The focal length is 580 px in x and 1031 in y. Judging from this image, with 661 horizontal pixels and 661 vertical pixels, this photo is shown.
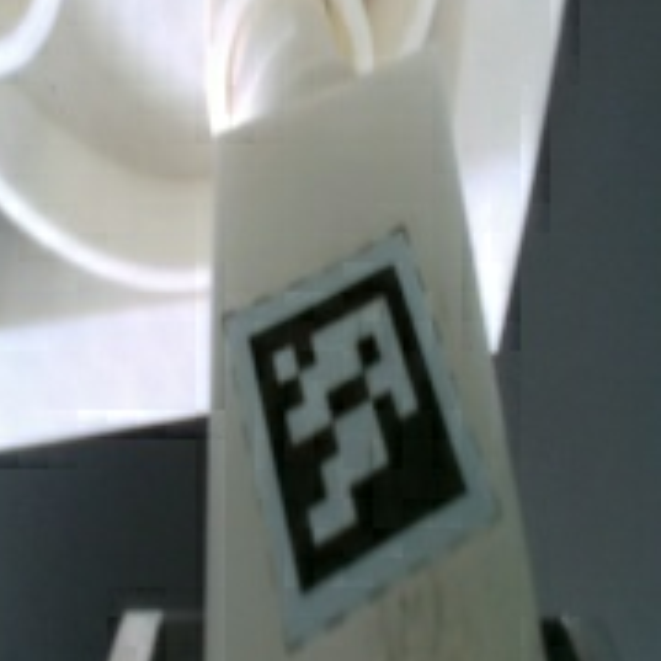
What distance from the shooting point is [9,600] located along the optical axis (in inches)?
7.89

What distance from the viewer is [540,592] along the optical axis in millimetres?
259

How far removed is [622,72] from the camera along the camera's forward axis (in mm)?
162

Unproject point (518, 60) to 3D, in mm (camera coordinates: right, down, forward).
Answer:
(38, -31, 120)

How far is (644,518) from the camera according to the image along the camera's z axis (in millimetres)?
251

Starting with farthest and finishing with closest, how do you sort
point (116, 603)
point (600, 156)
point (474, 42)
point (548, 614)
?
point (548, 614), point (116, 603), point (600, 156), point (474, 42)

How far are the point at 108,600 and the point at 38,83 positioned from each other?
4.81 inches

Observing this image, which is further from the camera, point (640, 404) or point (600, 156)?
point (640, 404)

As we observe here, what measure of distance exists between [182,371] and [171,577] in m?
0.091

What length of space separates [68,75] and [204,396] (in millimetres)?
50

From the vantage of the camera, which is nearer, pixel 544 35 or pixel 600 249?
pixel 544 35

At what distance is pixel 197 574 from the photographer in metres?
0.213

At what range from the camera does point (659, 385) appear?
0.714 feet

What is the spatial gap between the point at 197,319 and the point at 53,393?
34mm

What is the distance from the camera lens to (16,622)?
0.673 ft

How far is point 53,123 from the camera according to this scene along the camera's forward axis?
0.409 ft

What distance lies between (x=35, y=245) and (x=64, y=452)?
0.195 feet

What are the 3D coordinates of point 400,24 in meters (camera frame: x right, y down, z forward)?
(0.014, -0.035, 0.120)

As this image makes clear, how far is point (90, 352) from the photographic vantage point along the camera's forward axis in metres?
0.129

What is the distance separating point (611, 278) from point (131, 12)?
0.500 feet

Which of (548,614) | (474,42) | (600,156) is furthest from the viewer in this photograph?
(548,614)

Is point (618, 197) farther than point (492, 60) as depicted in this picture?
Yes

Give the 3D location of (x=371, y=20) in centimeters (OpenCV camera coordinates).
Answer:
(0.9, -3.9, 13.0)
